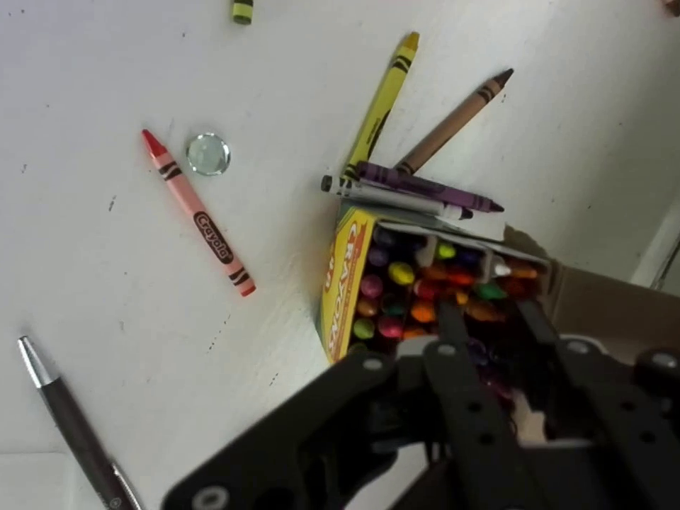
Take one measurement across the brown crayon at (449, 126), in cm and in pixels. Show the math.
Real span: about 8.1 cm
Opposite edges: (402, 171), (510, 69)
Apparent span = sqrt((510 - 402)^2 + (171 - 69)^2) = 149 px
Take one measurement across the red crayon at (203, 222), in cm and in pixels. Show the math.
Real span: about 9.1 cm
Opposite edges: (143, 130), (249, 293)
Apparent span = sqrt((249 - 143)^2 + (293 - 130)^2) = 194 px
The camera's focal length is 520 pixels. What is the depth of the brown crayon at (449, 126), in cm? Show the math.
Depth = focal length * real span / apparent span = 520 * 8.1 / 149 = 28.3 cm
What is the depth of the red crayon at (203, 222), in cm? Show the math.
Depth = focal length * real span / apparent span = 520 * 9.1 / 194 = 24.4 cm
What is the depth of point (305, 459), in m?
0.091
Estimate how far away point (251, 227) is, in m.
0.264
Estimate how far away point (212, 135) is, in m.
0.248
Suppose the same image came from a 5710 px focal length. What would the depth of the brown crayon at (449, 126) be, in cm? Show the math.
Depth = focal length * real span / apparent span = 5710 * 8.1 / 149 = 310.4 cm
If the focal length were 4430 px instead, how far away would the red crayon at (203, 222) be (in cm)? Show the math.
Depth = focal length * real span / apparent span = 4430 * 9.1 / 194 = 207.8 cm
